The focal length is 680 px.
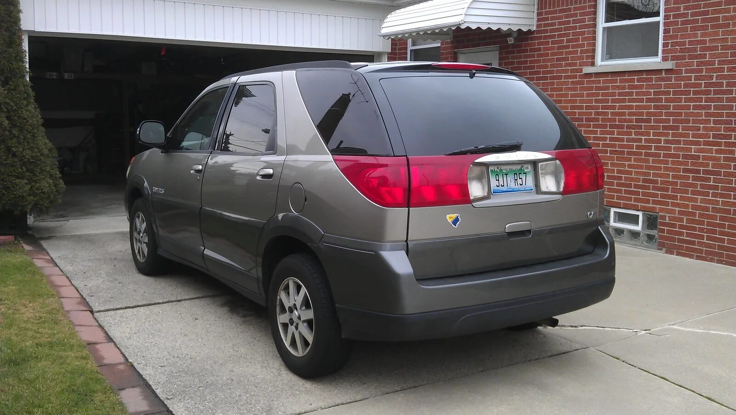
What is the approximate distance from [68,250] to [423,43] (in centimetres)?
675

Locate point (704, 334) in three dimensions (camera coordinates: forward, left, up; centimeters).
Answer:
(491, -245, -92)

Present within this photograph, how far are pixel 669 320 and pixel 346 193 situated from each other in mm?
3111

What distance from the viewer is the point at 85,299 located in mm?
5703

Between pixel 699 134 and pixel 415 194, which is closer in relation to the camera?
pixel 415 194

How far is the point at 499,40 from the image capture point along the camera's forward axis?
387 inches

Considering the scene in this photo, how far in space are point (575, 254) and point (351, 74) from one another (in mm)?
1711

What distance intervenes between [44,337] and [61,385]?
0.98 m

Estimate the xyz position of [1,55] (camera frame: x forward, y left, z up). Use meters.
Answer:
(7.67, 4.17, 1.72)

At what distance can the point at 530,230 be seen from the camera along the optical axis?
12.4ft

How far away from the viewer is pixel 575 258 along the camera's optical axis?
13.2 ft

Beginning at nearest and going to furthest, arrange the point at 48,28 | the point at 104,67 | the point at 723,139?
the point at 723,139, the point at 48,28, the point at 104,67

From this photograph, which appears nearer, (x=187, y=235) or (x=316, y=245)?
(x=316, y=245)

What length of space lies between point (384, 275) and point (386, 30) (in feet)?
24.0

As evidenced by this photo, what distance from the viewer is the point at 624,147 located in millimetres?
8016

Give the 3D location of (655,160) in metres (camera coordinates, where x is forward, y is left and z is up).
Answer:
(7.69, -3.28, 0.54)

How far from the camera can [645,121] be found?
7.76 metres

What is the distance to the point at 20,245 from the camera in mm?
7758

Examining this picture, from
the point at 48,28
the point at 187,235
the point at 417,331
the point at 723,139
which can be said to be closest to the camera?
the point at 417,331

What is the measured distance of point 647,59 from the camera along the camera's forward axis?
25.5ft

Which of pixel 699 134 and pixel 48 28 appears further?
pixel 48 28

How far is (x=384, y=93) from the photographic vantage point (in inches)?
147

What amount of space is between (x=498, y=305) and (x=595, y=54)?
575 centimetres
